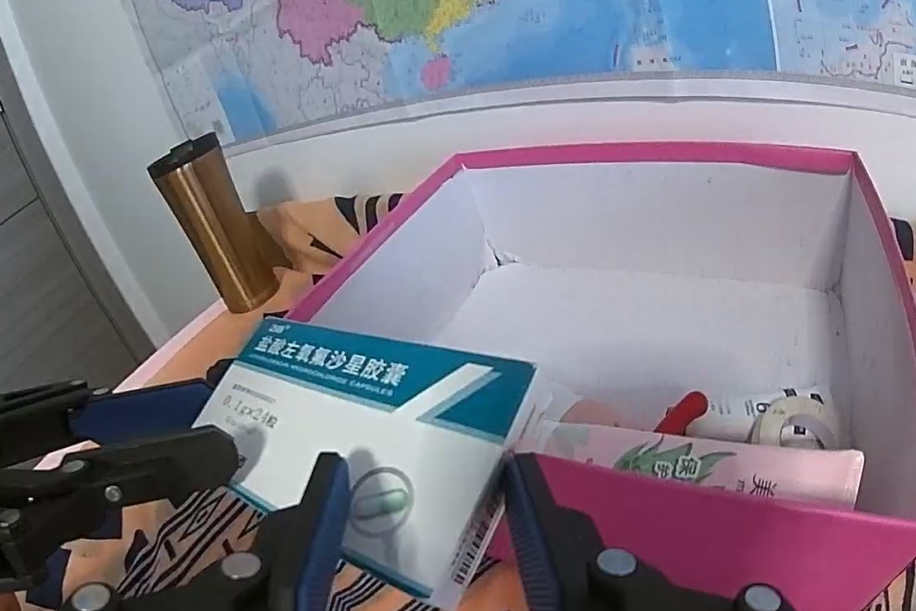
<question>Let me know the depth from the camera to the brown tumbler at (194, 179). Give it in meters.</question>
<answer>0.459 metres.</answer>
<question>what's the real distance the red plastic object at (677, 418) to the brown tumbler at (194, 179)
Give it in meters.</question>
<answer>0.471 metres.</answer>
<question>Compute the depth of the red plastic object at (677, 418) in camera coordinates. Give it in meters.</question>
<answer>0.191 metres.</answer>
